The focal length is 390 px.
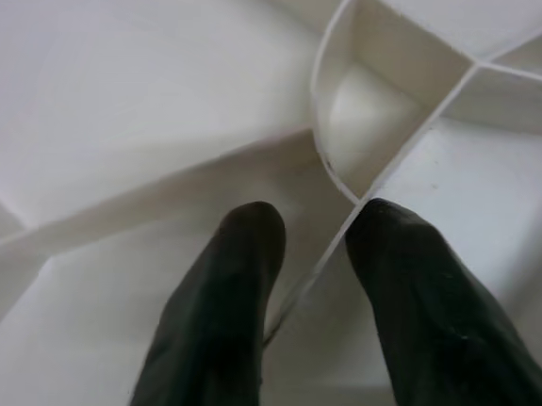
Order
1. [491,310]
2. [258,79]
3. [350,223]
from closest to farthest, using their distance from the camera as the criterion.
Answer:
[491,310] → [350,223] → [258,79]

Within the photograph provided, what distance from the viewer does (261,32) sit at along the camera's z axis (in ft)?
0.398

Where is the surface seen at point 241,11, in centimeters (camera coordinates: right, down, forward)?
(-0.9, -6.2, 12.4)

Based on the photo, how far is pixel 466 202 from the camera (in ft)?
0.339

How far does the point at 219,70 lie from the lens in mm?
122

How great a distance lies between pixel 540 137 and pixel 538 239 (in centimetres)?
2.8

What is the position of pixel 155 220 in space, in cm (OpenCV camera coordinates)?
(-3.4, 0.5, 11.4)

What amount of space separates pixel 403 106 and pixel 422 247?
55 mm

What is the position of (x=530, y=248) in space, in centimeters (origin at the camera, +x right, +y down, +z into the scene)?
(6.8, 1.2, 9.8)

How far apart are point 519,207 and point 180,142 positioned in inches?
3.84

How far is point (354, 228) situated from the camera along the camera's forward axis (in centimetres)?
8.6

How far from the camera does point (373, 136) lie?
10.8cm

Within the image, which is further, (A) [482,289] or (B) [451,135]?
(B) [451,135]

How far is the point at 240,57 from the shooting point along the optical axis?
12.1 centimetres

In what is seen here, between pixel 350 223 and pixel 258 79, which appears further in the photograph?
pixel 258 79

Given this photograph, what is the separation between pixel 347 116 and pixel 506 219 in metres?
0.051

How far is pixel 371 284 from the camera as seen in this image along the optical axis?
0.257 feet

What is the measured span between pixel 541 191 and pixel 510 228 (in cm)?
1.4

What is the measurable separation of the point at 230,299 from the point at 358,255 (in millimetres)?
33

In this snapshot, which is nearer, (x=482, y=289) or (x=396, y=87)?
(x=482, y=289)

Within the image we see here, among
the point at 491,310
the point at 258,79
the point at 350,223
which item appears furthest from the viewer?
the point at 258,79

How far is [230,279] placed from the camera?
2.62 inches

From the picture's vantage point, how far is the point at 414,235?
0.231 ft
